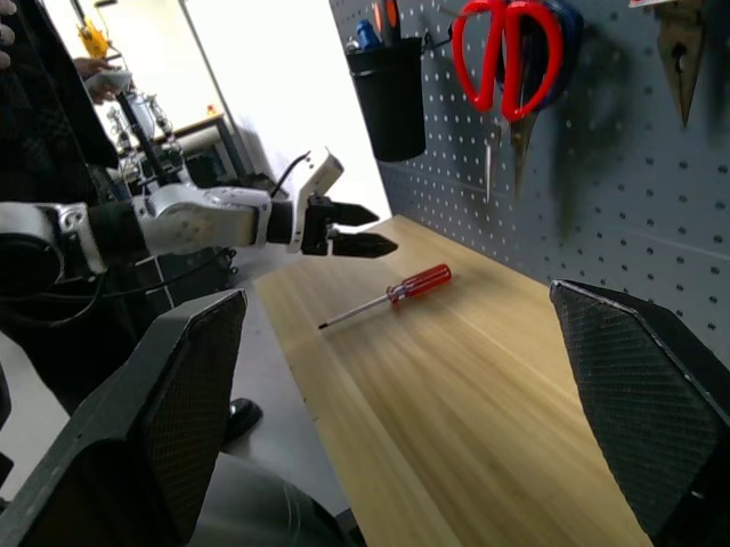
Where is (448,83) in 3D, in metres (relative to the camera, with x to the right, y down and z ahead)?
(0.095, -0.202, 0.477)

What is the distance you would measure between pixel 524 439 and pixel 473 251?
1.039 ft

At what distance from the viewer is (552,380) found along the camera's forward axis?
0.38 m

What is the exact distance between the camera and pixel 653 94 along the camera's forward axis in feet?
0.93

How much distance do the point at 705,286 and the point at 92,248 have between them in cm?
49.6

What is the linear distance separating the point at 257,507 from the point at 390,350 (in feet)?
0.66

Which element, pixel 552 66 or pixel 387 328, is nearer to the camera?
pixel 552 66

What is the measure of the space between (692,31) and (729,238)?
0.434 feet

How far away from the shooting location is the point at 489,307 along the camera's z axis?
49.7 centimetres

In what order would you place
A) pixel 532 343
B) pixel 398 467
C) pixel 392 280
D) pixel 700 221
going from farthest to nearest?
pixel 392 280 → pixel 532 343 → pixel 398 467 → pixel 700 221

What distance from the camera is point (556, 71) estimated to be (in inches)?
12.19

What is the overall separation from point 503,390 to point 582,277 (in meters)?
0.14

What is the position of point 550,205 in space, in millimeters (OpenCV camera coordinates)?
(180, -63, 423)

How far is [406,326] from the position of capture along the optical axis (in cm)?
52.1

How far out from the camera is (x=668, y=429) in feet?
0.22

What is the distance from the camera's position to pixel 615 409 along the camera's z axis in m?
0.08

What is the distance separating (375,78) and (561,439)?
0.36 meters

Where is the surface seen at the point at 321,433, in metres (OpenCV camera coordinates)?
(-0.036, 0.151, 0.420)

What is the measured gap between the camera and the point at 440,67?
18.76 inches

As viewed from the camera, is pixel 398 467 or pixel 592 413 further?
pixel 398 467

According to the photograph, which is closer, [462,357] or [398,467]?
[398,467]

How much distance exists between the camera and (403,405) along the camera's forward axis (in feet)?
1.37

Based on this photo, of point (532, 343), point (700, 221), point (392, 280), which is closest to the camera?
point (700, 221)
